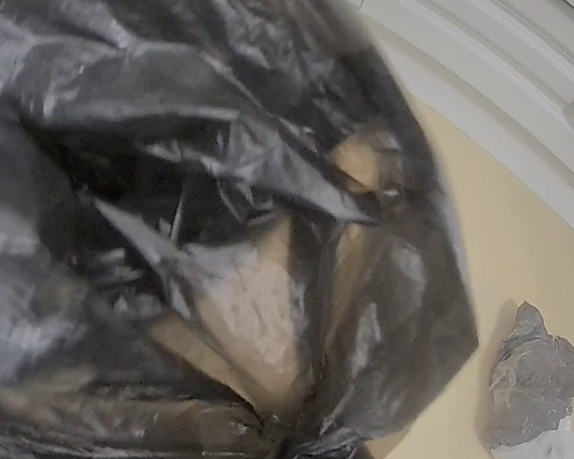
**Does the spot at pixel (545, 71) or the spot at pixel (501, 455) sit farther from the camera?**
the spot at pixel (545, 71)

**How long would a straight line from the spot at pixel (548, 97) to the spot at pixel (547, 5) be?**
0.130 m

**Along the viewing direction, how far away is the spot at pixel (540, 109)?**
0.414 m

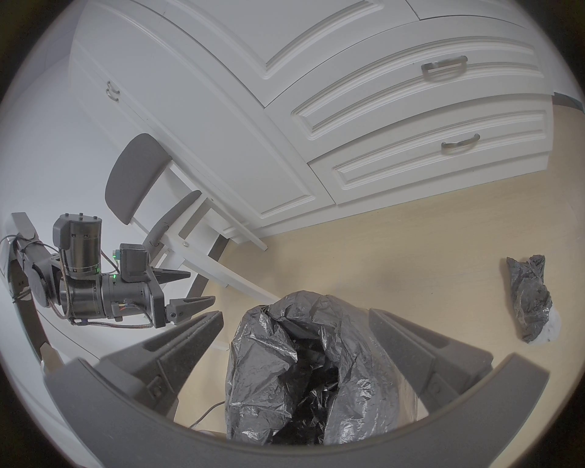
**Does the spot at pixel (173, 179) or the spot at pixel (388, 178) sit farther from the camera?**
the spot at pixel (173, 179)

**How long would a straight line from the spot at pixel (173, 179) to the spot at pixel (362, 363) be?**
0.933 m

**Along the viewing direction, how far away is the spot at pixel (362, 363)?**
0.104 m

